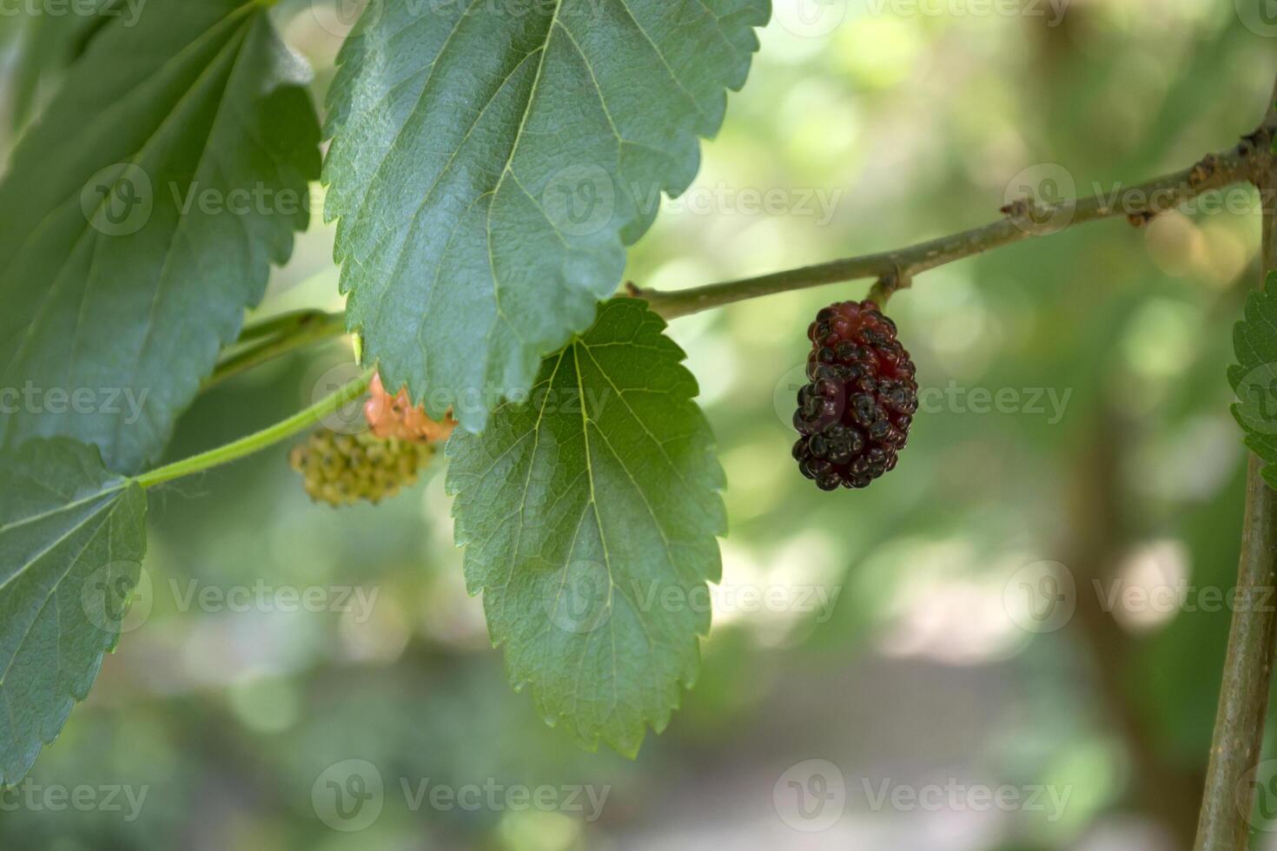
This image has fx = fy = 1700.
> Compute the norm of the vector from pixel (1273, 612) to the green leaf seen at (598, 529).
(A) 1.8 cm
(B) 7.7 cm
(C) 0.9 cm
(D) 3.7 cm
(B)
> From the camera's viewpoint, is the green leaf seen at (598, 529) closer in than the unripe green mulberry fruit seen at (358, 466)?
(A) Yes
(B) No
(A)
> Please give distance of the ripe dark mulberry fruit seen at (853, 397) from the unripe green mulberry fruit seen at (358, 466).
(A) 30.9 cm
(B) 8.0 cm
(C) 15.7 cm
(B)
> Quick one: pixel (1273, 612) nearer the lens than pixel (1193, 706)?
(A) Yes
(B) No
(A)
> depth of the ripe dark mulberry fruit seen at (853, 397)
(A) 10.1 cm
(B) 20.4 cm
(C) 41.2 cm
(D) 5.0 cm
(B)
> Please report the distance between the lens and pixel (566, 528).
(A) 44.7 cm
(B) 20.4 cm
(C) 9.3 cm
(B)
> Give the depth of pixel (345, 207) relative to the camera.
(A) 79.3 cm
(B) 9.3 cm
(C) 38.9 cm
(D) 19.1 cm
(D)
> Estimate how far pixel (1193, 706) lies from pixel (566, 528) in the physical scene.
(A) 18.6 cm
(B) 8.4 cm
(C) 12.5 cm
(A)
